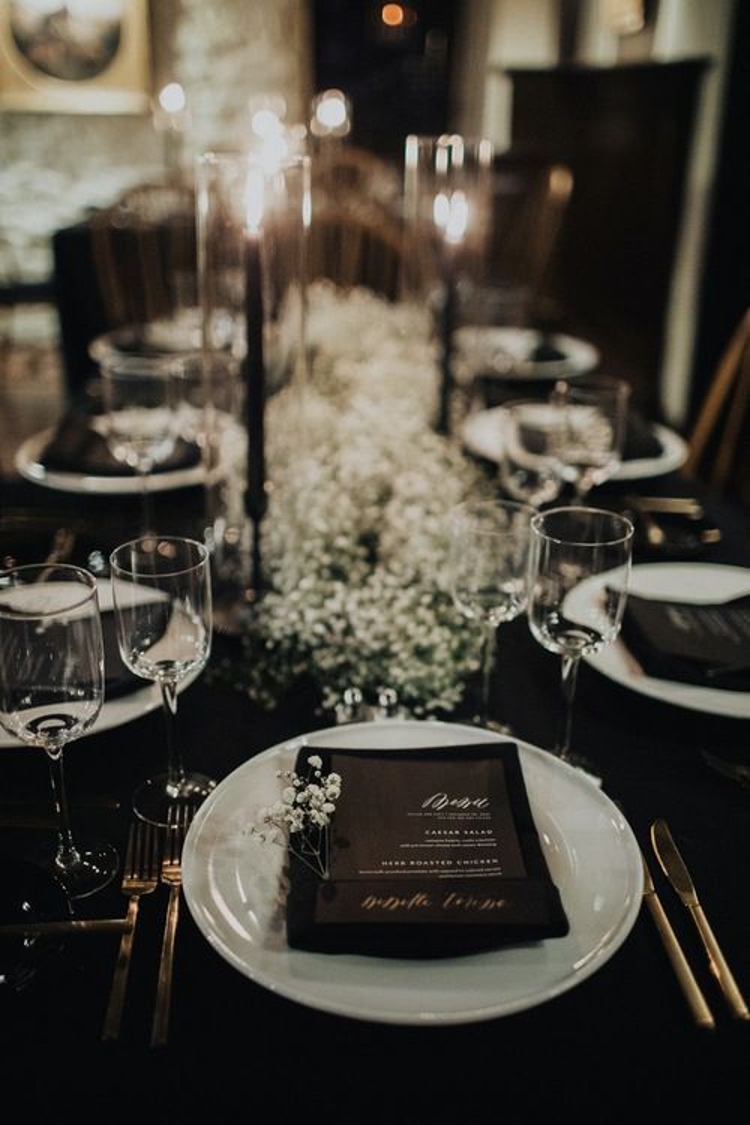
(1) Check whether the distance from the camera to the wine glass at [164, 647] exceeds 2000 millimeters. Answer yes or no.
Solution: No
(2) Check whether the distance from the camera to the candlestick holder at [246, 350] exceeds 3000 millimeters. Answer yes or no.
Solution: No
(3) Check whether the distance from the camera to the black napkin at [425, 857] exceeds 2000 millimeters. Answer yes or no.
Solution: No
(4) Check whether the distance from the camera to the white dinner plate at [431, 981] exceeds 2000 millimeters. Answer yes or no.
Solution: No
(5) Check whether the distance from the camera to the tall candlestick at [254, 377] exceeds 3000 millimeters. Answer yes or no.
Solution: No
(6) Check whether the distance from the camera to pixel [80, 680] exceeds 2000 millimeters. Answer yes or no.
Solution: No
